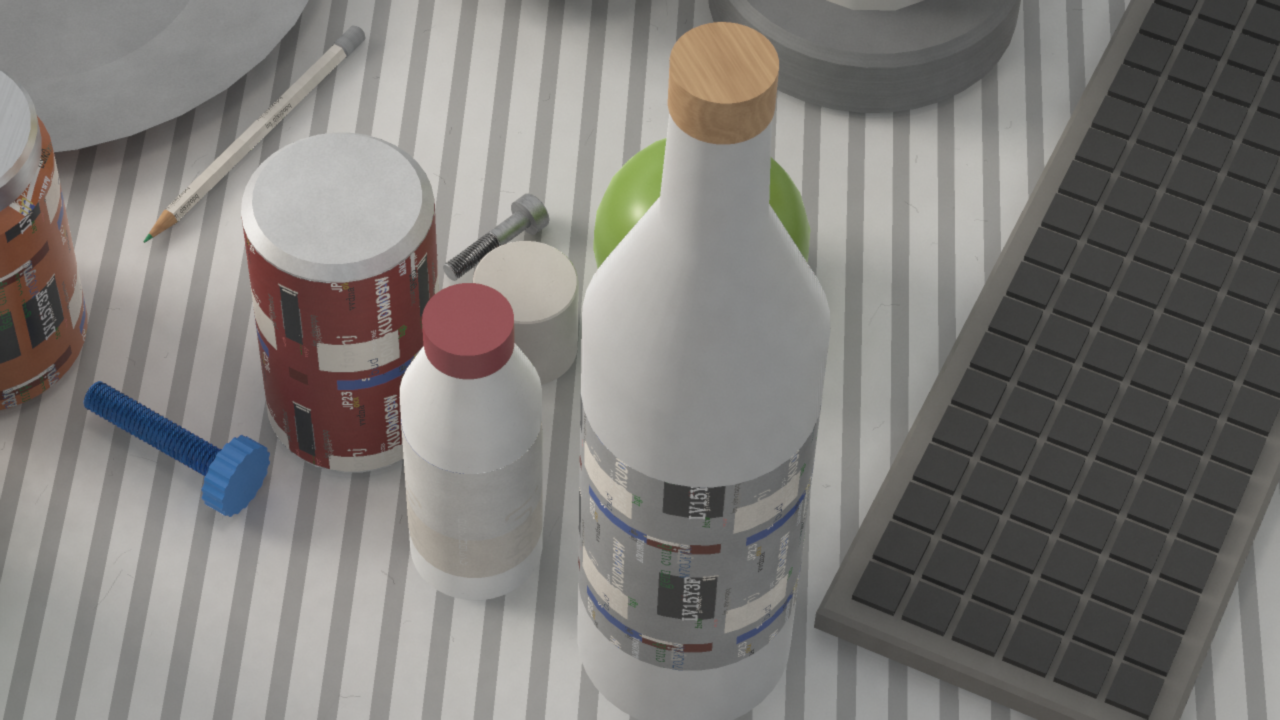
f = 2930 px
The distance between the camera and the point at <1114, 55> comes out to 1196 mm.
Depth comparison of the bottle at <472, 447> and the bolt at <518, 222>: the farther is the bolt.
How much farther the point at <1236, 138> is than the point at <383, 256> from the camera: 183 mm.
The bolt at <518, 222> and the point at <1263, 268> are 289 mm apart.
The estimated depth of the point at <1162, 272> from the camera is 1126 mm.
